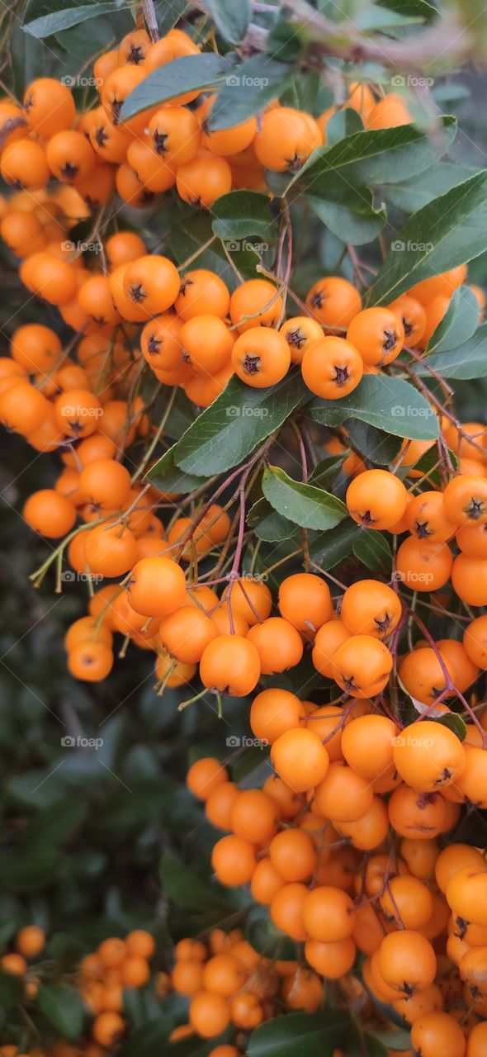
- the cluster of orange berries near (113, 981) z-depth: 18.1cm
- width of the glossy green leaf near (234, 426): 0.8cm
